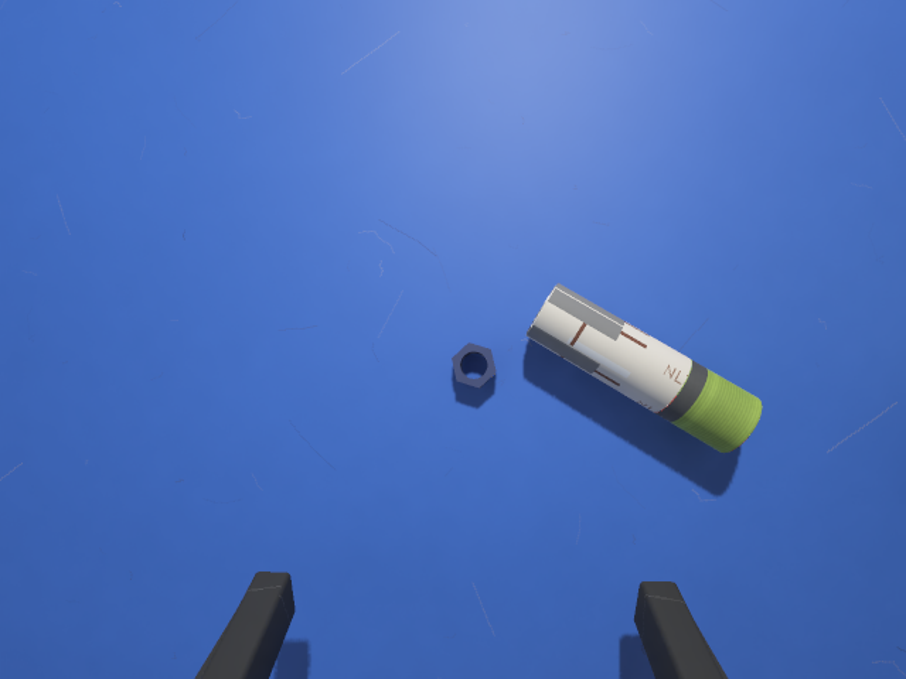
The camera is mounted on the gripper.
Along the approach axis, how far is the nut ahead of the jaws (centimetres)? roughly 3.2 cm
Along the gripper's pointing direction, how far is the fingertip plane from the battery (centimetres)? roughly 2.0 cm
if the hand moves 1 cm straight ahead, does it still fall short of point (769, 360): yes
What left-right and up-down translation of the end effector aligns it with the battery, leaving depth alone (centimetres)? 3.8 cm right, 4.2 cm up
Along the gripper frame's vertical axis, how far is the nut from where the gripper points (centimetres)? 4.0 cm up
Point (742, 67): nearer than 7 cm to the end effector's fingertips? no
